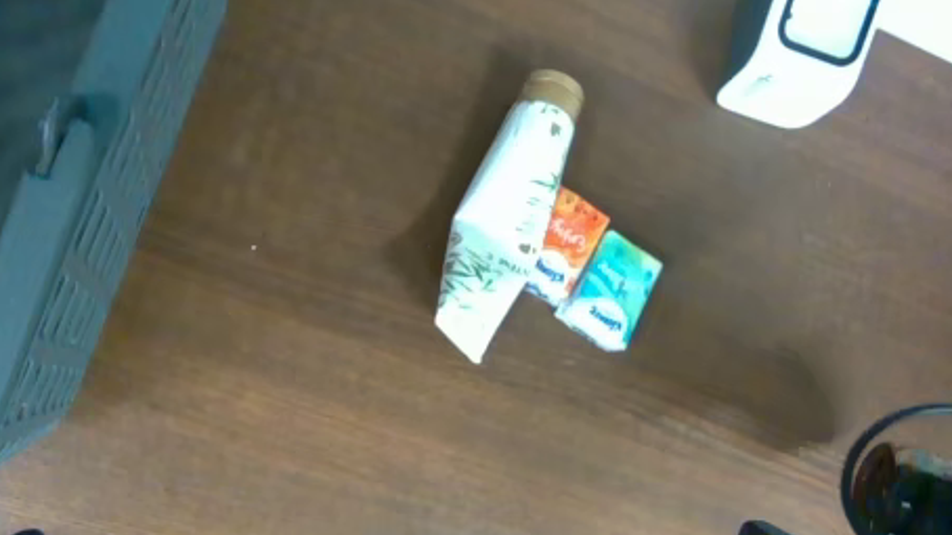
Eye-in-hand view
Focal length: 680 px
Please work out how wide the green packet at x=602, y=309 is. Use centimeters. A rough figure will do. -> Roughly 5 cm.
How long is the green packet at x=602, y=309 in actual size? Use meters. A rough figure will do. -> It measures roughly 0.08 m.
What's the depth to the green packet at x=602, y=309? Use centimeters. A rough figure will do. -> It's roughly 49 cm from the lens.
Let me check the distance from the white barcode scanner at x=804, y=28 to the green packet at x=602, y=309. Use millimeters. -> My estimate is 270 mm.
